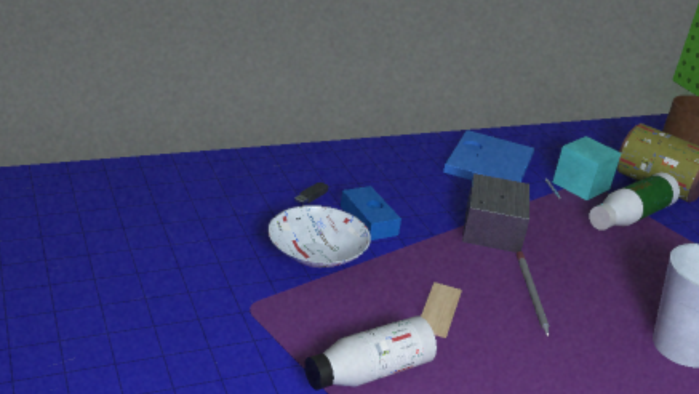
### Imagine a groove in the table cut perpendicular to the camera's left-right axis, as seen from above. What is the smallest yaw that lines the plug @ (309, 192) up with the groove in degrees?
32

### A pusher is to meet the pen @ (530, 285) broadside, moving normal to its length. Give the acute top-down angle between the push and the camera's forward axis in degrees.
88

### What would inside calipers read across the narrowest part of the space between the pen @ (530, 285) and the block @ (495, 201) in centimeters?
0.7

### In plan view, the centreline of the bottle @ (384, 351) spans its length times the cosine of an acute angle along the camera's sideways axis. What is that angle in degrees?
31

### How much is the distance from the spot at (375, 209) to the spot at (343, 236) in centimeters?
7.4

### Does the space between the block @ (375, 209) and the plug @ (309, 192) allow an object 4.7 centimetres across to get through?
no

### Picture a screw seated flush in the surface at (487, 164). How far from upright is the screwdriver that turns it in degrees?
0

